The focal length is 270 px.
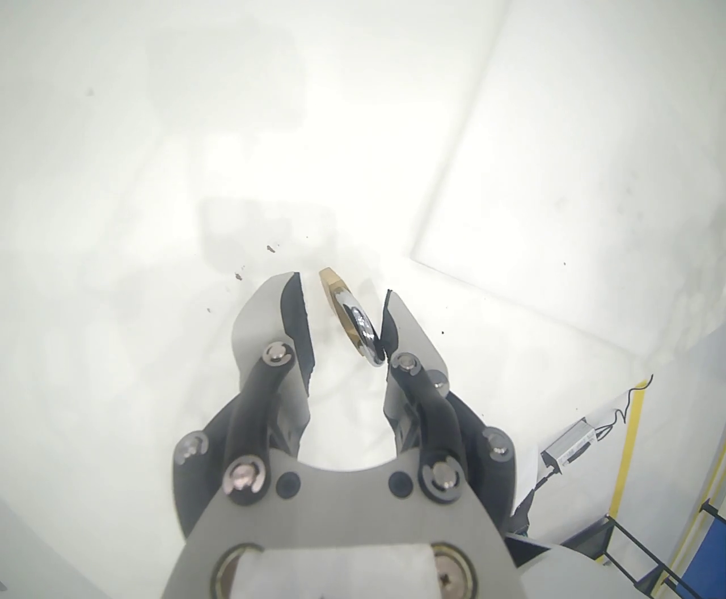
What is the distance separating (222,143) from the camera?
0.419 feet

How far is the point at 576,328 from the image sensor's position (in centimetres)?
22.6

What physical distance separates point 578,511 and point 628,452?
0.514 metres

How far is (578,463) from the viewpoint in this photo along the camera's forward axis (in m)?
1.471

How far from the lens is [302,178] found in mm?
141

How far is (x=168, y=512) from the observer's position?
173 mm

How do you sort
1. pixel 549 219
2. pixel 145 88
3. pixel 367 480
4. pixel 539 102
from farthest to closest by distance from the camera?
1. pixel 549 219
2. pixel 539 102
3. pixel 145 88
4. pixel 367 480

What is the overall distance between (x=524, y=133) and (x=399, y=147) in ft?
0.287

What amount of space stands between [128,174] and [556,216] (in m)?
0.260

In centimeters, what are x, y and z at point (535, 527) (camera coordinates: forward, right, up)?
(154.5, 111.9, -139.1)

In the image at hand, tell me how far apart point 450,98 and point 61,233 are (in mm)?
213

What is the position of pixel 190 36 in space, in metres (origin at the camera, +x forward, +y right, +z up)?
(0.112, -0.073, 0.119)

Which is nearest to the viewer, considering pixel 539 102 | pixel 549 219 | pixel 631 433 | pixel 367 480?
pixel 367 480

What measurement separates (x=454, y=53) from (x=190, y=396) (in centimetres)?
24.7

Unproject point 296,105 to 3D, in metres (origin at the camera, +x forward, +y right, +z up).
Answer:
(0.131, -0.028, 0.097)

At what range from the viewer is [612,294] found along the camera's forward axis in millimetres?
226

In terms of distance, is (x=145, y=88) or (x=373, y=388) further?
(x=373, y=388)

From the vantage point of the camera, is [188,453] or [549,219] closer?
[188,453]

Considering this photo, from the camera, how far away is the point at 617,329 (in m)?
0.242

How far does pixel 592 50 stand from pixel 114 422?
1.267ft

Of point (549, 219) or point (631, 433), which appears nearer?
point (549, 219)

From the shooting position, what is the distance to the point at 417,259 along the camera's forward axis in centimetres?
17.0

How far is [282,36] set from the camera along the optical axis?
122 mm
